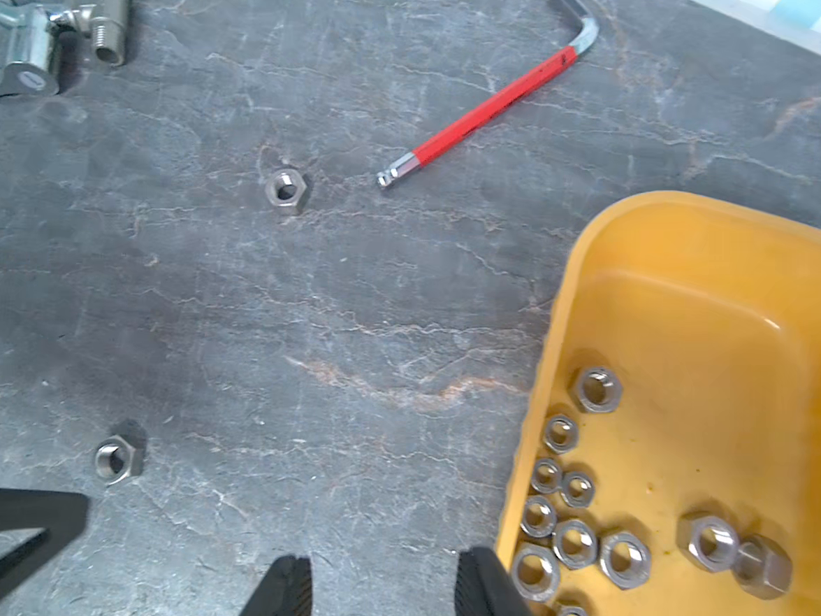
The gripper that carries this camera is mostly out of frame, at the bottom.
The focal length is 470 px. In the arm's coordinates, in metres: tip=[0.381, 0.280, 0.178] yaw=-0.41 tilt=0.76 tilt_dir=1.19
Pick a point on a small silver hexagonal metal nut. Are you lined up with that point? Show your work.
Small silver hexagonal metal nut: at (285, 187)
Going straight down, the gripper lands at: (397, 526)
Offset right in the image ~ -0.071 m
Offset up in the image ~ 0.189 m
Image right, in the arm's axes = (cos(yaw), sin(yaw)) = (cos(-0.41), sin(-0.41)) = (0.917, -0.399)
Image up, in the arm's axes = (-sin(yaw), cos(yaw)) = (0.399, 0.917)
Move = offset right * image right + offset up * image up = -0.071 * (0.917, -0.399) + 0.189 * (0.399, 0.917) = (0.010, 0.202) m
New position = tip + move = (0.381, 0.280) + (0.010, 0.202) = (0.391, 0.482) m
Length of the move = sqrt(0.010**2 + 0.202**2) = 0.202 m
Lined up (within 0.02 m)? 0.202 >= 0.02, so no
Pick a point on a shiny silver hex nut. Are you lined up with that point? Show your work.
Shiny silver hex nut: at (765, 568)
Going straight down, the gripper lands at: (397, 526)
Offset right in the image ~ 0.173 m
Offset up in the image ~ -0.015 m
Image right, in the arm's axes = (cos(yaw), sin(yaw)) = (cos(-0.41), sin(-0.41)) = (0.917, -0.399)
Image up, in the arm's axes = (-sin(yaw), cos(yaw)) = (0.399, 0.917)
Move = offset right * image right + offset up * image up = 0.173 * (0.917, -0.399) + (-0.015) * (0.399, 0.917) = (0.153, -0.083) m
New position = tip + move = (0.381, 0.280) + (0.153, -0.083) = (0.534, 0.197) m
Length of the move = sqrt(0.153**2 + (-0.083)**2) = 0.174 m
Lined up (within 0.02 m)? 0.174 >= 0.02, so no
